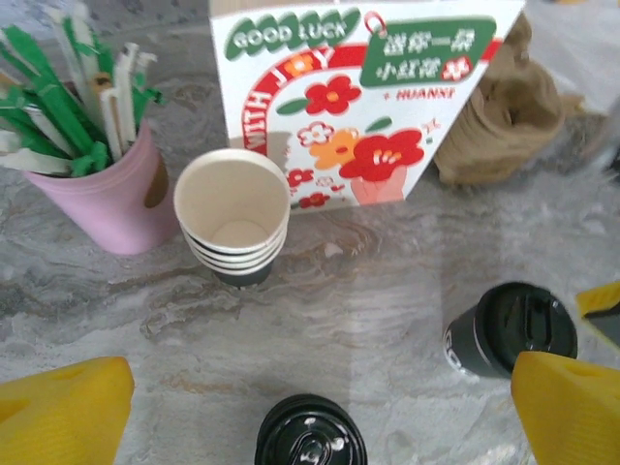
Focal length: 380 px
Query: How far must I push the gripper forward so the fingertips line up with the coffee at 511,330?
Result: The coffee at 511,330: 17.9 cm.
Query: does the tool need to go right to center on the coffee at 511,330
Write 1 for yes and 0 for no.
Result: 1
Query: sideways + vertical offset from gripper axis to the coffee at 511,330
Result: Go 15.9 cm right and 13.5 cm down.
